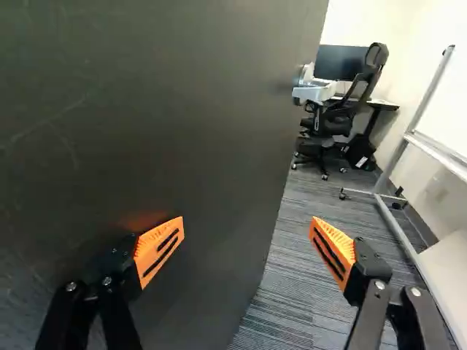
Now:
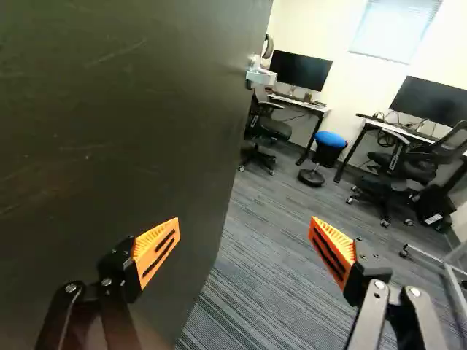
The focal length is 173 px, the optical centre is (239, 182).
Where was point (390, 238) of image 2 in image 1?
[330, 187]
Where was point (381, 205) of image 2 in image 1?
[318, 163]
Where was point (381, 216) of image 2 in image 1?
[321, 172]
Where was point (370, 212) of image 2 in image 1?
[312, 171]
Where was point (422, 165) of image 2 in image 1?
[338, 120]
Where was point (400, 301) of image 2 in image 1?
on the gripper
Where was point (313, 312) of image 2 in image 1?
[277, 268]
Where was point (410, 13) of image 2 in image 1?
out of view
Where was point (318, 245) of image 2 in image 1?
on the gripper
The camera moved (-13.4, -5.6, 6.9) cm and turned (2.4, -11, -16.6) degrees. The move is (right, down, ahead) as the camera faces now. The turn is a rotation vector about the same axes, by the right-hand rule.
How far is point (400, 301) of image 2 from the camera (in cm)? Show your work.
In image 1: it moves with the camera, so can't triangulate
Estimated depth: about 9.7 cm
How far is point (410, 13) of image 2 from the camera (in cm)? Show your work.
In image 1: out of view, so can't triangulate
Estimated depth: about 174.0 cm
